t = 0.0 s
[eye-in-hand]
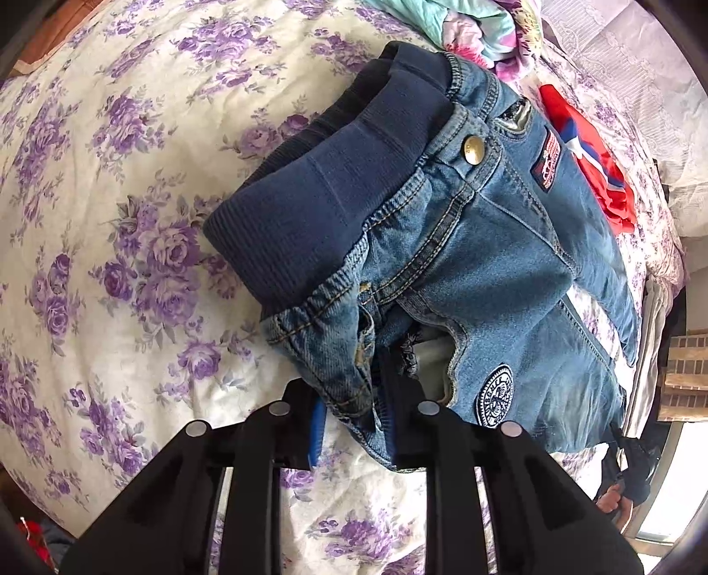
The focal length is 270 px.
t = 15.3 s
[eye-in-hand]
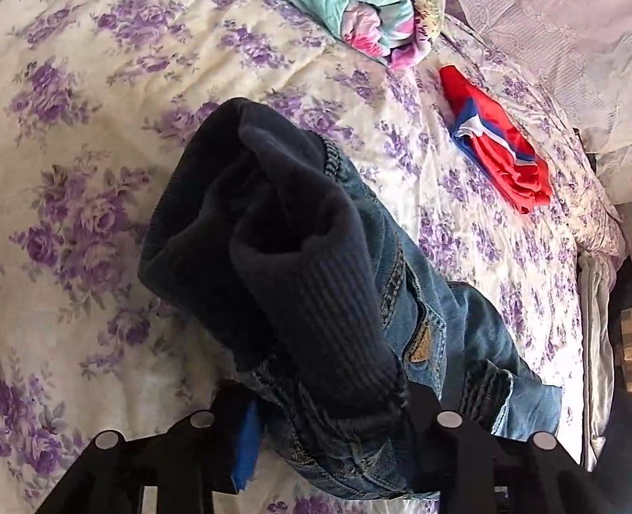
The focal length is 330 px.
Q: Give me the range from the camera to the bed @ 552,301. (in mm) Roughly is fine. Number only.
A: 454
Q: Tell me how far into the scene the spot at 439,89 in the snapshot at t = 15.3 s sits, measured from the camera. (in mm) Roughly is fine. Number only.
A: 405
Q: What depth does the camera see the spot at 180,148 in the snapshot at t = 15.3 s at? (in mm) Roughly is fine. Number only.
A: 162
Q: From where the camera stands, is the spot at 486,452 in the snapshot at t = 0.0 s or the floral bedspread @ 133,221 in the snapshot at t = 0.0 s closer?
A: spot at 486,452 in the snapshot at t = 0.0 s
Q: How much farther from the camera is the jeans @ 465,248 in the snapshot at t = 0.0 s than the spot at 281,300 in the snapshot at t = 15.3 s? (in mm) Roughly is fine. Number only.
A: 59
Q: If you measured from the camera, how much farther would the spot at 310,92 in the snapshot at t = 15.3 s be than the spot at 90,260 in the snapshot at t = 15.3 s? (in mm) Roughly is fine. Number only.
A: 109
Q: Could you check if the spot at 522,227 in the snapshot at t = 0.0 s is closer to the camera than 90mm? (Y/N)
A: N.
